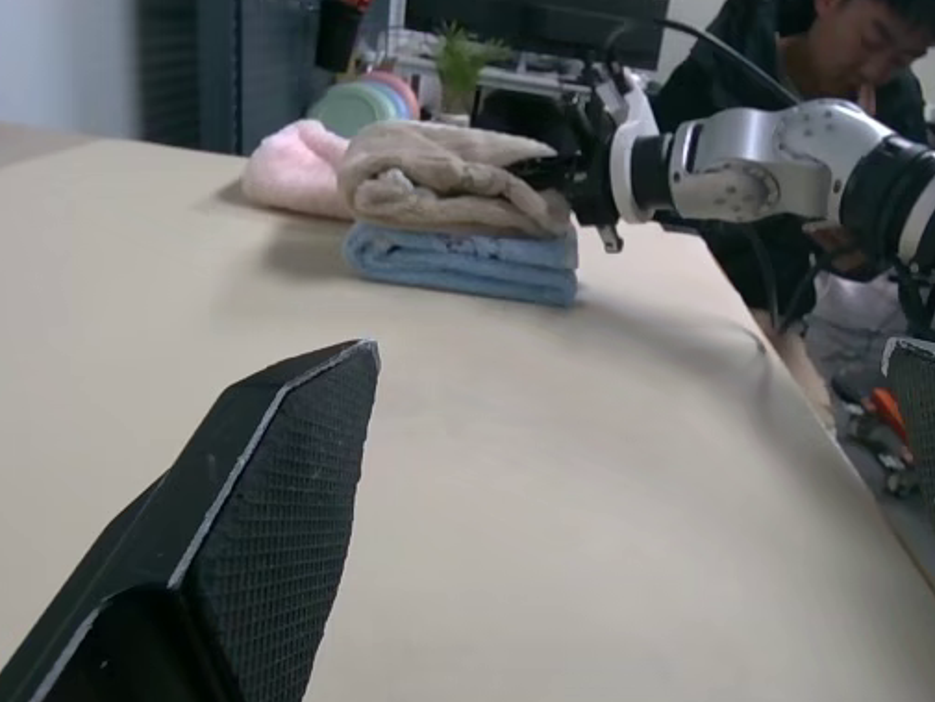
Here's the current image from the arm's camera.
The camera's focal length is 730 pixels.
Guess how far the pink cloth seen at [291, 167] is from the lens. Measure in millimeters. 581 mm.
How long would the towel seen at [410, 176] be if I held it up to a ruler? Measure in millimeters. 120 mm.
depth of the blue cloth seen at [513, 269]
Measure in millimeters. 476 mm.
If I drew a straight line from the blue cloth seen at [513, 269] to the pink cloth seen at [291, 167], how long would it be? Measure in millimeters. 229 mm.
